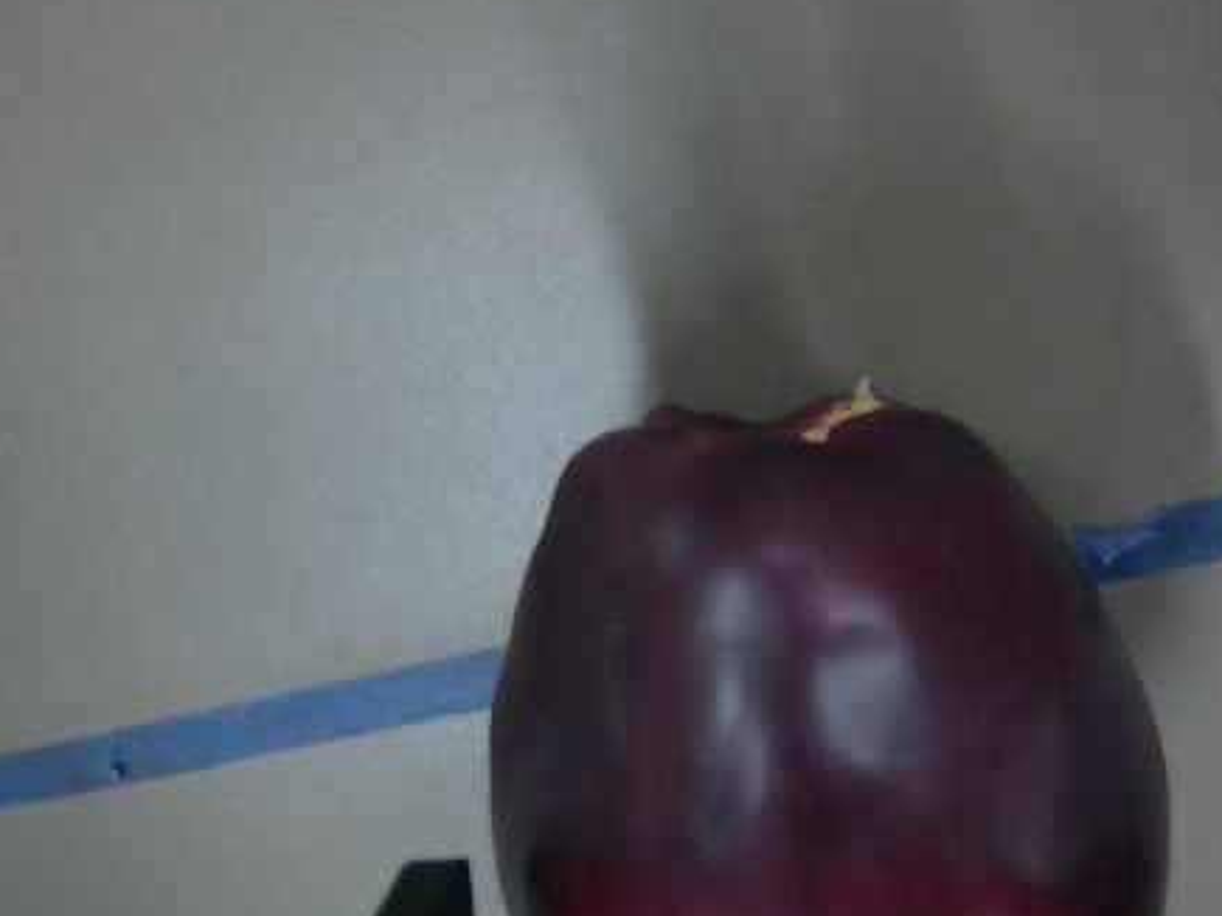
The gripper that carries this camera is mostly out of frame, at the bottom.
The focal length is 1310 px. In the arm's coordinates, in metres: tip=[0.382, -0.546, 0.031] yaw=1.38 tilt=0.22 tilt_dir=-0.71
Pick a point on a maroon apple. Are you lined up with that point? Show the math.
Maroon apple: at (832, 782)
Spot straight below the gripper: (873, 717)
Gap right in the picture ≈ -0.002 m
Gap up in the picture ≈ 0.031 m (as if seen from straight overhead; perspective puts the point's pixel below the landing spot)
Picture right, in the arm's axes = (cos(yaw), sin(yaw)) = (cos(1.38), sin(1.38)) = (0.190, 0.982)
Picture up, in the arm's axes = (-sin(yaw), cos(yaw)) = (-0.982, 0.190)
Move = gap right × picture right + gap up × picture up = -0.002 × (0.190, 0.982) + 0.031 × (-0.982, 0.190) = (-0.031, 0.004) m
Target = tip + move = (0.382, -0.546) + (-0.031, 0.004) = (0.351, -0.542) m
Length of the move = √((-0.031)² + 0.004²) = 0.031 m
Lined up (within 0.02 m)? 0.031 ≥ 0.02, so no
